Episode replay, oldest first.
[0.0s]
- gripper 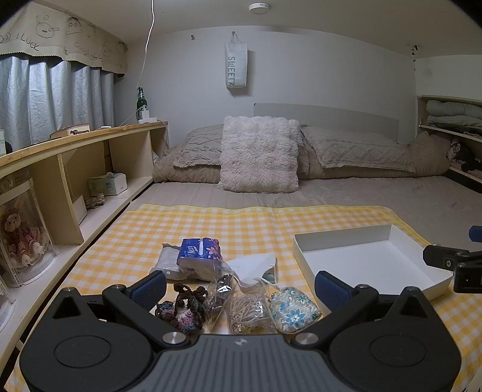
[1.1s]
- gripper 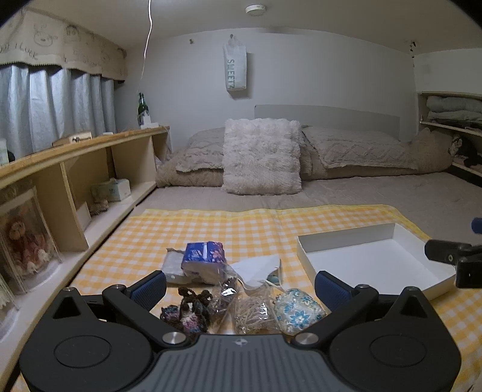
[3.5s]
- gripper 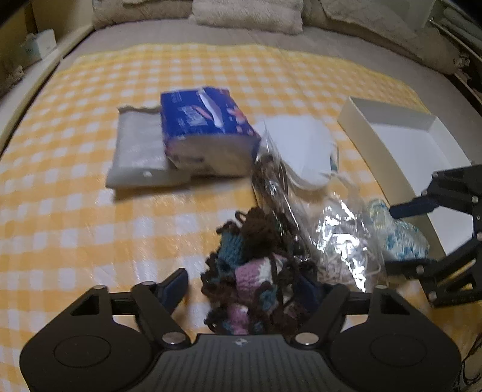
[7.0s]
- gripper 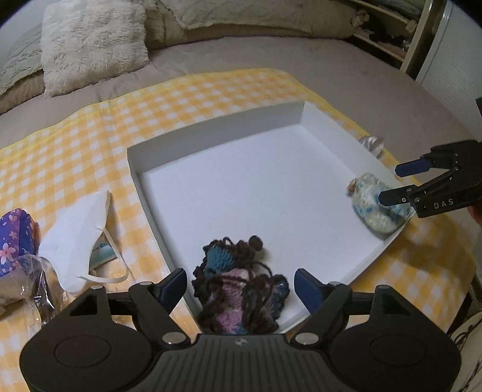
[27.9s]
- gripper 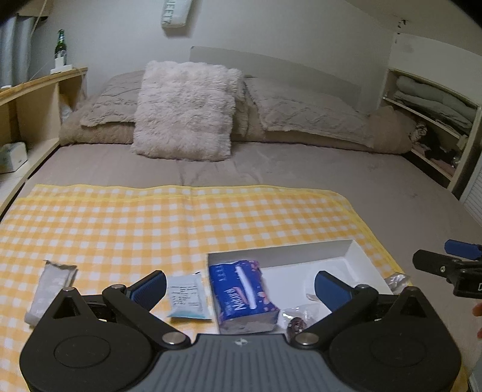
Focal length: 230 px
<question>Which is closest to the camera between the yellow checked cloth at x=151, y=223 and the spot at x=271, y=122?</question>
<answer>yellow checked cloth at x=151, y=223</answer>
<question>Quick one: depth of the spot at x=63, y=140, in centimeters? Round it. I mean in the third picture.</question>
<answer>21</answer>
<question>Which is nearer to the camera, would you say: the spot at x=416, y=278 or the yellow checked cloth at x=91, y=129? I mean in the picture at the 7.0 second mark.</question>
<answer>spot at x=416, y=278</answer>
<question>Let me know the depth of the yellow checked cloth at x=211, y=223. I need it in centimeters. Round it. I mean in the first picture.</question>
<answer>70</answer>
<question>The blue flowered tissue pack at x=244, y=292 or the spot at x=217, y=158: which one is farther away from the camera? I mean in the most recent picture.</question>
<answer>spot at x=217, y=158</answer>
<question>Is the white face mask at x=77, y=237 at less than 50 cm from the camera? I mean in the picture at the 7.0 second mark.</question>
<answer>Yes.</answer>
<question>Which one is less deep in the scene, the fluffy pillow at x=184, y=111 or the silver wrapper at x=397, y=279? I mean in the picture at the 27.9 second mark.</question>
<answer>silver wrapper</answer>
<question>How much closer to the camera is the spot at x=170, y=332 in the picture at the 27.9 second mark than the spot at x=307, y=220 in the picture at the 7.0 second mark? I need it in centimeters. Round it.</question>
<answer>21</answer>
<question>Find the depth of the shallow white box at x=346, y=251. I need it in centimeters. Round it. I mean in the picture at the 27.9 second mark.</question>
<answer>46</answer>
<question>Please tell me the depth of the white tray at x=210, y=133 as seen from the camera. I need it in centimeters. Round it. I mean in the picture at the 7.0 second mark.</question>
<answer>31</answer>
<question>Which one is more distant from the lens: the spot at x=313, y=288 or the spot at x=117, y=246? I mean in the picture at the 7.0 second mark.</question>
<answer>spot at x=117, y=246</answer>
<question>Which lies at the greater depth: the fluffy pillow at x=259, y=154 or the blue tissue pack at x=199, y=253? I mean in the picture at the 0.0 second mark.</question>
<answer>fluffy pillow</answer>
